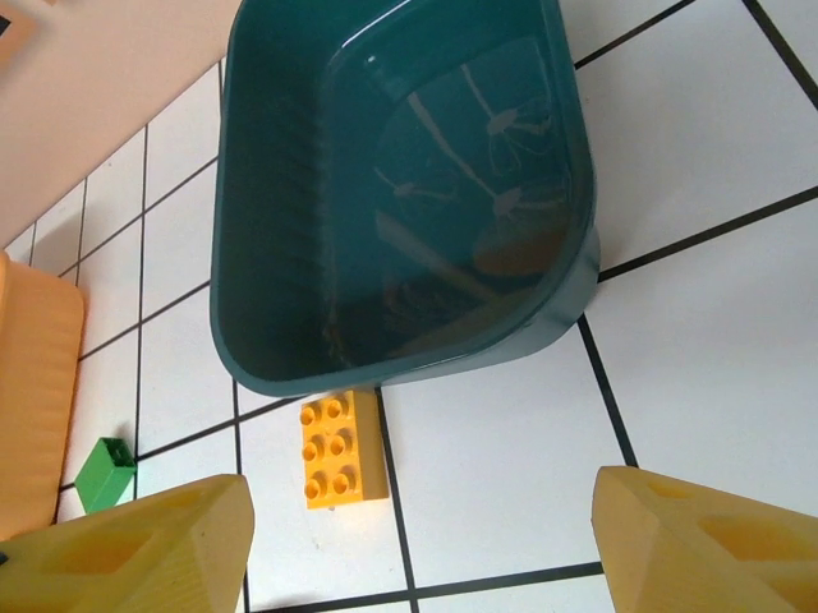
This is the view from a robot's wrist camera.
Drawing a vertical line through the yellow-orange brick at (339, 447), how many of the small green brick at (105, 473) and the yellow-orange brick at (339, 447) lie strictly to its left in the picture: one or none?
one
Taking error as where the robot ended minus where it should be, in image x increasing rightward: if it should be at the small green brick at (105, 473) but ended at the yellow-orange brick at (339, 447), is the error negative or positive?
positive
